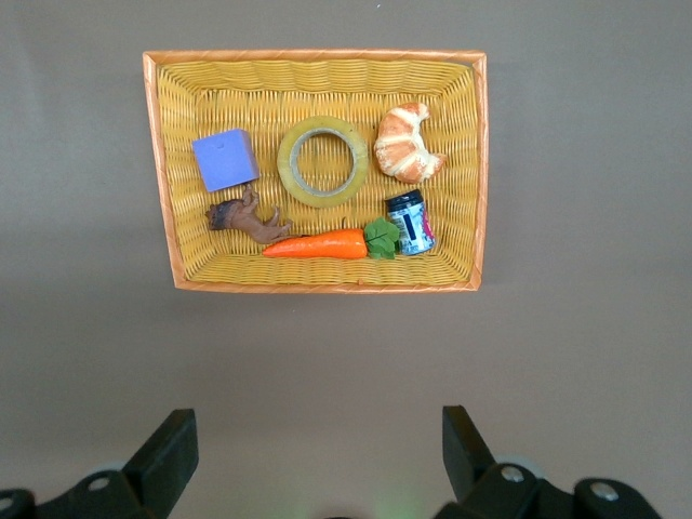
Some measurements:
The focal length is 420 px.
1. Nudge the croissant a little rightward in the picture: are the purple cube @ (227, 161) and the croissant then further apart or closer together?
Further apart
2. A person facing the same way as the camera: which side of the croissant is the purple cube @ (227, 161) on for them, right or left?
Left
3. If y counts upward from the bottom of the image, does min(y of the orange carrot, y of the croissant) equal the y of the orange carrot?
Yes
